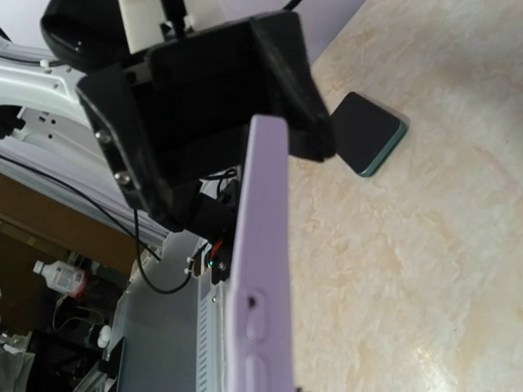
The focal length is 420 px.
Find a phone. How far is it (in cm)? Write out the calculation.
Position in the image: (368, 132)
Edge pixels: (342, 158), (380, 107)
Span in the image = √((380 - 342)² + (158 - 107)²) = 64 px
Real span ≈ 7.0 cm
Depth = focal length × real span / span in the image = 420 × 7.0 / 64 = 45.9 cm
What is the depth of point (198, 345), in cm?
55.2
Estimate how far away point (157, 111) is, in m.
0.19
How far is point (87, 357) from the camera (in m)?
3.32
